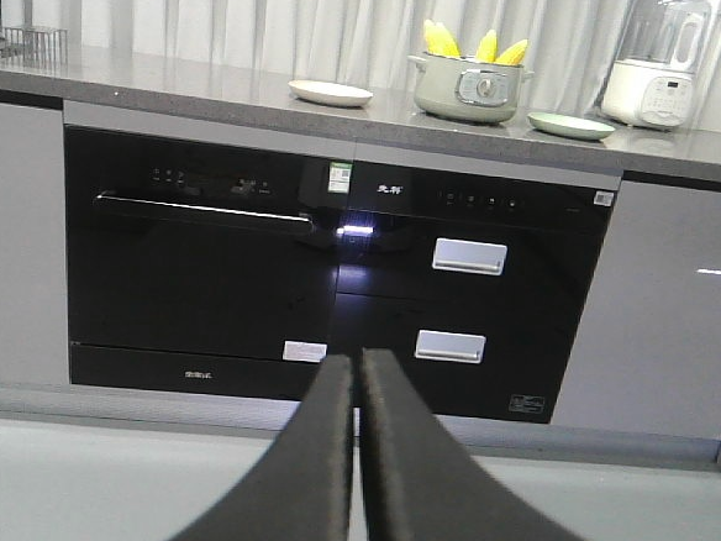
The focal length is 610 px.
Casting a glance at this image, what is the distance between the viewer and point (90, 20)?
5.597ft

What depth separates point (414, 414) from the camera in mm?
93

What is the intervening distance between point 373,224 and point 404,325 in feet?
0.88

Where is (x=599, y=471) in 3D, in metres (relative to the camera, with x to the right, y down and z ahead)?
(0.614, 0.515, 1.632)

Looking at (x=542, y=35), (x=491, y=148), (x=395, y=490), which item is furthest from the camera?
(x=542, y=35)

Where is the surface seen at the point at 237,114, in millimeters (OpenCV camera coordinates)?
(-251, -319, 1235)

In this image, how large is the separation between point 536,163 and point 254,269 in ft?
2.16

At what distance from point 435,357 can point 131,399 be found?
2.411ft

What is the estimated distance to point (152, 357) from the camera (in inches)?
56.59

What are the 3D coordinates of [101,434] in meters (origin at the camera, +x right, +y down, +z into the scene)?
(-0.610, 0.385, 1.472)

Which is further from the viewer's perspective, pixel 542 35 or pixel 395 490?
pixel 542 35

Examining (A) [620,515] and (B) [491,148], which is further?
(A) [620,515]

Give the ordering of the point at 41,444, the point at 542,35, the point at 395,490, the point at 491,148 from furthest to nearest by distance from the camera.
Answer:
the point at 542,35, the point at 41,444, the point at 491,148, the point at 395,490

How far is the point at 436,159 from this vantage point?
4.289 ft

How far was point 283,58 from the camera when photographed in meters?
1.80

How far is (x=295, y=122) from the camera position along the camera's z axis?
1.25m

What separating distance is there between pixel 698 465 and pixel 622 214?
786 millimetres

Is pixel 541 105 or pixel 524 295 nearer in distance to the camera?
pixel 524 295

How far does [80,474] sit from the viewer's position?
1.35 meters

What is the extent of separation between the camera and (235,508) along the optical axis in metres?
0.07

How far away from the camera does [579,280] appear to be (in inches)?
57.14

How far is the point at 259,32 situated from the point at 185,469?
1.21 meters

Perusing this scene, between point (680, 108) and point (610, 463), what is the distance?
3.260ft
